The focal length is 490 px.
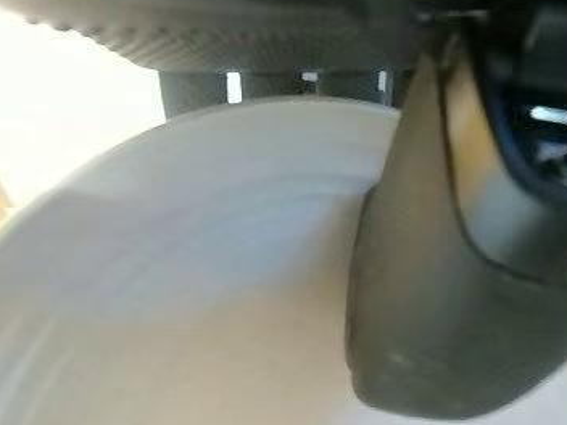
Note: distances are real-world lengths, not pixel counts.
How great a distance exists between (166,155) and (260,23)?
1.30 inches

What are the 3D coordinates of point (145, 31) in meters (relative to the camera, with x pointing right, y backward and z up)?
(-0.019, -0.070, 0.025)

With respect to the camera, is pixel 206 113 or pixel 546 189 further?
pixel 206 113

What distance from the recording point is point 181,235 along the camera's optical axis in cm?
9.6

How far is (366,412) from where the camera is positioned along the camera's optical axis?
112 mm

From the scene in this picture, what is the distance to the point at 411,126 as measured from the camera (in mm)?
62

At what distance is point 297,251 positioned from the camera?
102 mm

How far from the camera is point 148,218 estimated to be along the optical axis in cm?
9.2

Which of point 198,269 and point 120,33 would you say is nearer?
point 120,33

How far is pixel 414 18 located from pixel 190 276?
0.065 metres

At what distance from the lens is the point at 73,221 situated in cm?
8.7

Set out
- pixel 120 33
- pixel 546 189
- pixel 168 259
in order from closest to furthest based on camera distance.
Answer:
pixel 546 189 → pixel 120 33 → pixel 168 259

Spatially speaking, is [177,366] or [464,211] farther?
[177,366]

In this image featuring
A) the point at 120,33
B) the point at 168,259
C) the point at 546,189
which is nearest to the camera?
the point at 546,189

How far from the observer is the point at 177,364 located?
0.104 m

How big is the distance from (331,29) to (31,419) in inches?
3.30

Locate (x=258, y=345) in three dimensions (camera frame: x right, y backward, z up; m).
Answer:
(-0.005, -0.106, -0.028)

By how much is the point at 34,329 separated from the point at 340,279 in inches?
2.22

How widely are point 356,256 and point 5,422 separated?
6.6 cm

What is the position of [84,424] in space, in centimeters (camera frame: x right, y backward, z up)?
(-3.7, -9.8, -4.0)

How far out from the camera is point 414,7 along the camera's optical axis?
0.192 ft

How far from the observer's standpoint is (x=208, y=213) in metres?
0.096

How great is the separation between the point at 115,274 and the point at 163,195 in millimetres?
17
